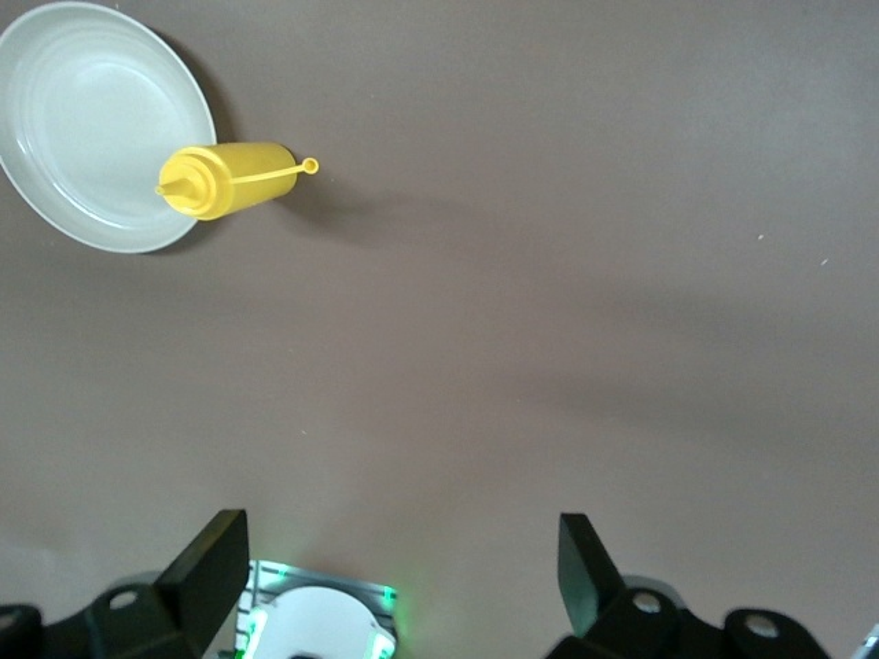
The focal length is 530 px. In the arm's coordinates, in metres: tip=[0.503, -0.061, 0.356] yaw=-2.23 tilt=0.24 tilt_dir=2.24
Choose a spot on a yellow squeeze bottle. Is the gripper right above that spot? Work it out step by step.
Yellow squeeze bottle: at (221, 179)
Going straight down, the gripper lands at: (449, 264)
Offset right in the picture ≈ -0.142 m
Offset up in the picture ≈ 0.089 m
Picture right, in the arm's axes = (cos(yaw), sin(yaw)) = (cos(-2.23), sin(-2.23)) = (-0.612, -0.790)
Picture up, in the arm's axes = (-sin(yaw), cos(yaw)) = (0.790, -0.612)
Move = offset right × picture right + offset up × picture up = -0.142 × (-0.612, -0.790) + 0.089 × (0.790, -0.612) = (0.157, 0.058) m
Target = tip + move = (0.503, -0.061) + (0.157, 0.058) = (0.660, -0.003) m
Distance to move = √(0.157² + 0.058²) = 0.167 m
Lined up (within 0.02 m)? 0.167 ≥ 0.02, so no
